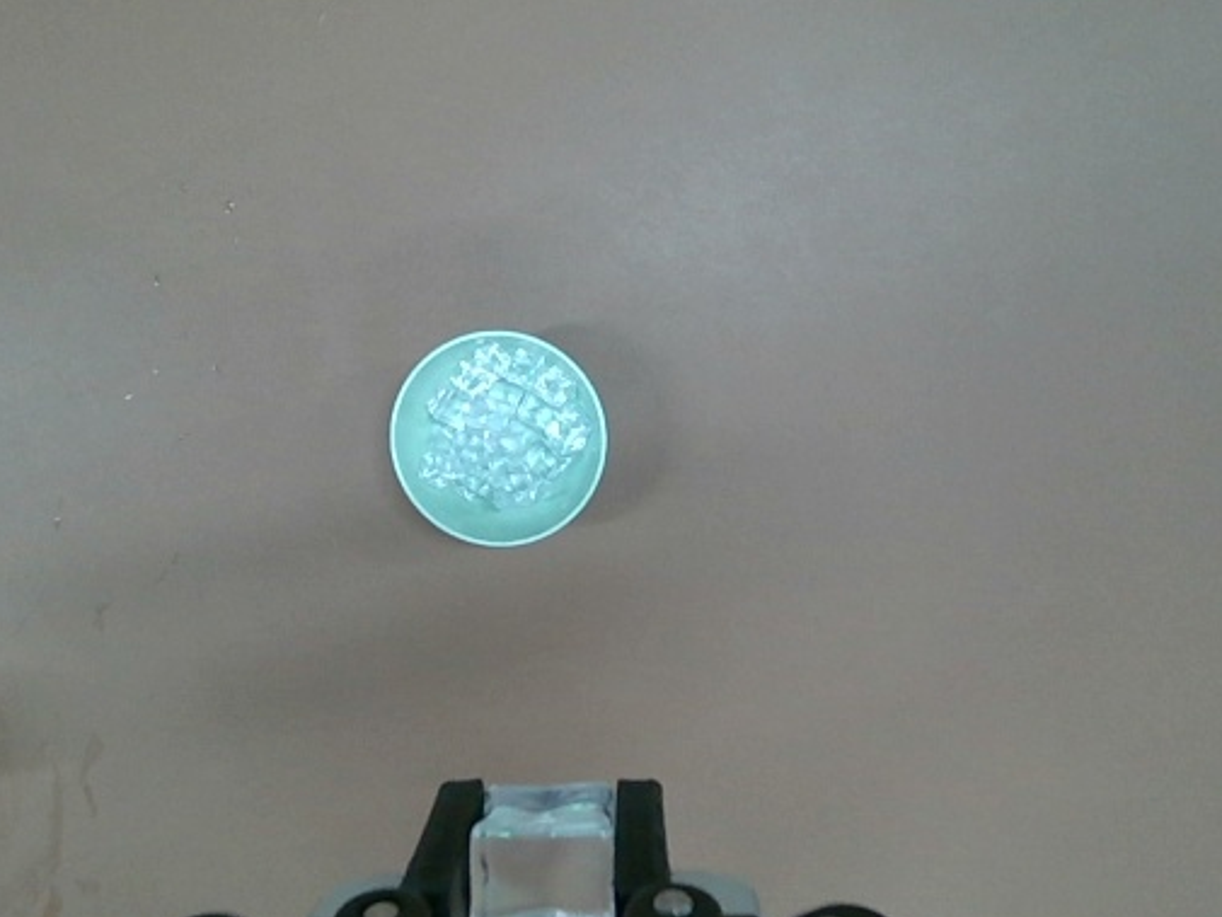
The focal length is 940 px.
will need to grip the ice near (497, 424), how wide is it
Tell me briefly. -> About 95mm across.
